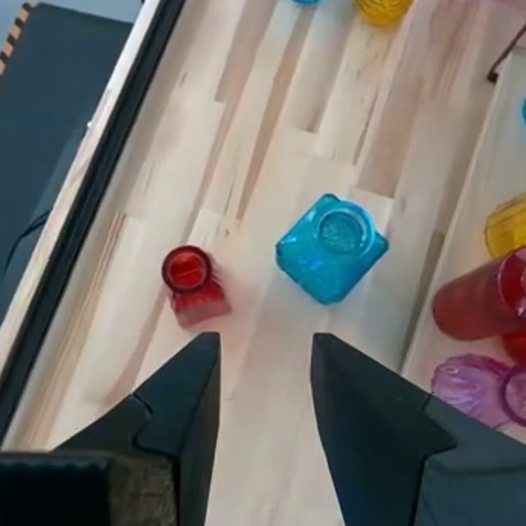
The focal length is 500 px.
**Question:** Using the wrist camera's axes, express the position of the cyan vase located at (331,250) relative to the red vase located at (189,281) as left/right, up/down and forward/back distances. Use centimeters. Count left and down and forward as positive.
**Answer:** -10.3, -2.2, -0.9

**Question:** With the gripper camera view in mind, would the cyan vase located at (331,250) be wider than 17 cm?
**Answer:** No

